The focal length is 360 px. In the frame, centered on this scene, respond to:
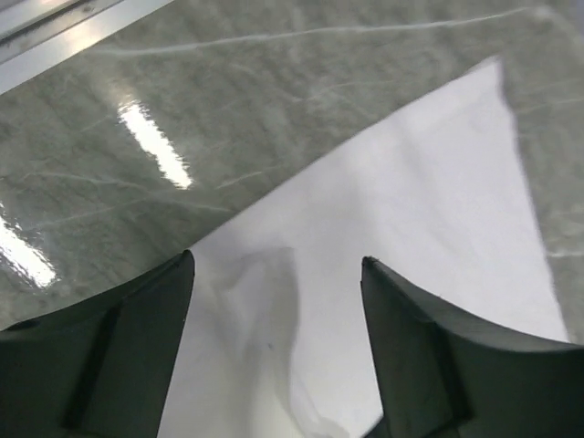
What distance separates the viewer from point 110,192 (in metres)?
0.184

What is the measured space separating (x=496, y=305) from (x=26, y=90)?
1.226ft

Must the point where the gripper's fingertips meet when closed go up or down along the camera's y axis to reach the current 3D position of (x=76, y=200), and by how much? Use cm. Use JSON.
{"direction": "up", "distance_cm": 2.8}

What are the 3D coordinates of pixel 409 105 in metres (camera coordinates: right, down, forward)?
(0.085, -0.083, 0.254)

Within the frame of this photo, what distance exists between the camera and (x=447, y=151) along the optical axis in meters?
0.274

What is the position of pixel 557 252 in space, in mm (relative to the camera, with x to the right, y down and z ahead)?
(264, 31, 350)

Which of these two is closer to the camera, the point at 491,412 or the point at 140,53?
the point at 491,412

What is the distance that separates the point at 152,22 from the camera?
18.2 cm

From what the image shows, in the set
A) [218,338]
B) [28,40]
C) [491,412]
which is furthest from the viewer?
[218,338]

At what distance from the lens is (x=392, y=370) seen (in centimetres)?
10.5

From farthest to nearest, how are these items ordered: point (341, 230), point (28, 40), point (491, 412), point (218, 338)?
point (341, 230) → point (218, 338) → point (28, 40) → point (491, 412)

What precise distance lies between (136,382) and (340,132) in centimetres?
18.7

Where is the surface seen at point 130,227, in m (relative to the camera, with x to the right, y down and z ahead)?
(-0.086, 0.003, 0.190)

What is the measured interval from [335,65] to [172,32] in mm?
99

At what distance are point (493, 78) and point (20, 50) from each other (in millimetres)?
314

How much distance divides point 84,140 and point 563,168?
397mm

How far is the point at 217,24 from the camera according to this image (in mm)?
195

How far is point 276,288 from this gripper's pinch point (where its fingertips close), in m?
0.084

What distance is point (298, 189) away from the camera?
227 mm

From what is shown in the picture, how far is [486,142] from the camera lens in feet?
0.951

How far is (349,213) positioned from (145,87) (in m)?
0.146

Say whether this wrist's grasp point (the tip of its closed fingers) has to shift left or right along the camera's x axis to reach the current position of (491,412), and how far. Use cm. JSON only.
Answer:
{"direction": "right", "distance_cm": 3.9}

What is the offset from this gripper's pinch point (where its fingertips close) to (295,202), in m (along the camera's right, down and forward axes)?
(0.009, -0.030, 0.078)

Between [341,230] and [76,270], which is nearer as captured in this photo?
[76,270]

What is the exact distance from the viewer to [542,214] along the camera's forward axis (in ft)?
1.091

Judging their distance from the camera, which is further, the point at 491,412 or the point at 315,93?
the point at 315,93

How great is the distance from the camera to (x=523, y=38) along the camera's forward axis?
0.961 feet
